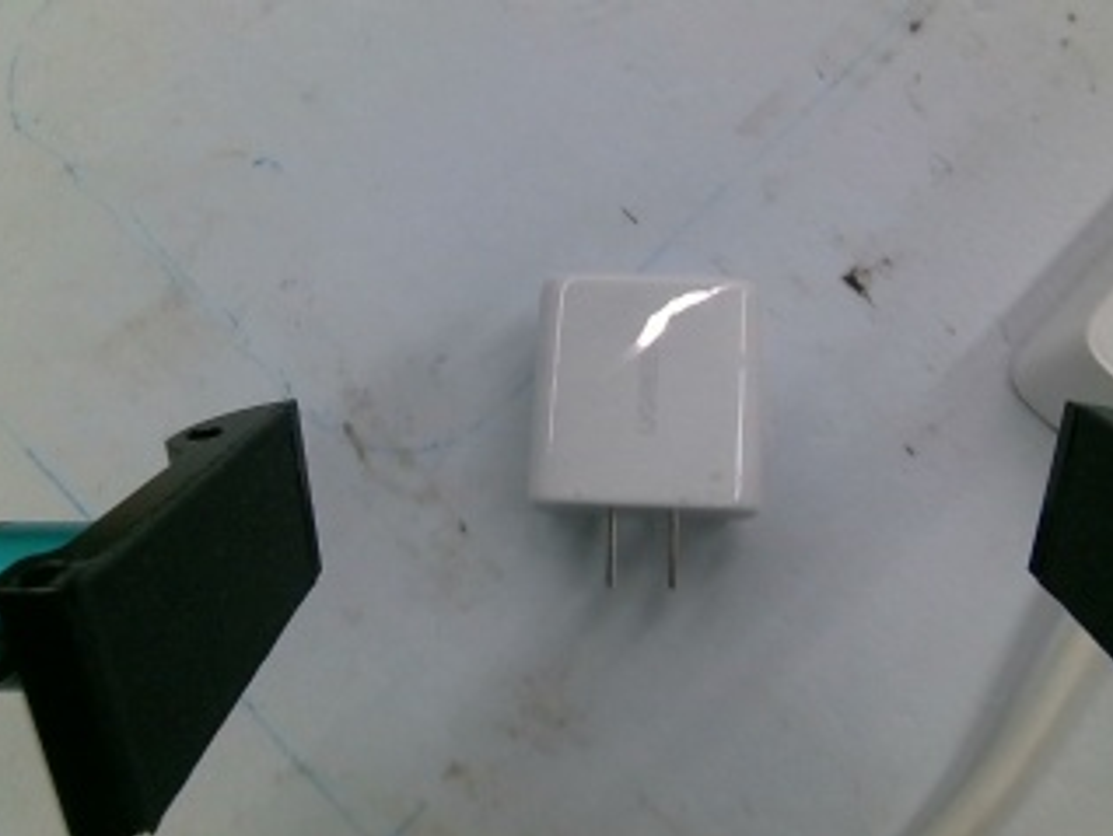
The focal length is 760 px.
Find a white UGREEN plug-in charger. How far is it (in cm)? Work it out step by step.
Pixel: (649, 355)
Edge pixels: (533, 431), (757, 431)
Size in the image = 757 − 533 = 224 px
True size ≈ 4.4 cm
Depth = focal length × true size / size in the image = 760 × 4.4 / 224 = 14.9 cm
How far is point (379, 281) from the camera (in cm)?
18.8
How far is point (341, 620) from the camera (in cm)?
17.0
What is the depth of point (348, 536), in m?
0.174
